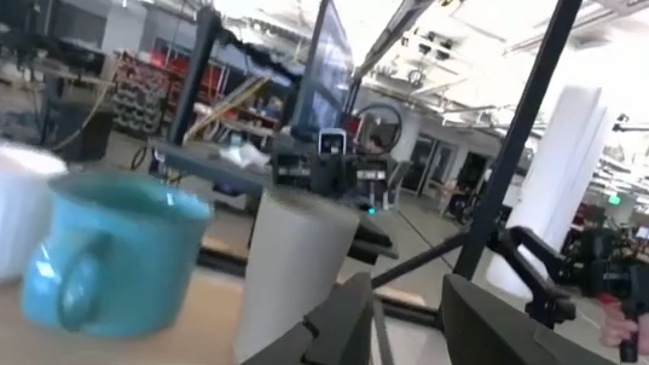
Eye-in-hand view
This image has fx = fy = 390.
Before I go further, how long is the teal mug? Round it. -> Maybe 5 inches.
Estimate how far the teal mug located at [105, 259] lies from the cup located at [291, 284] in the physical scene. Round it. -> Estimated: 5 inches.
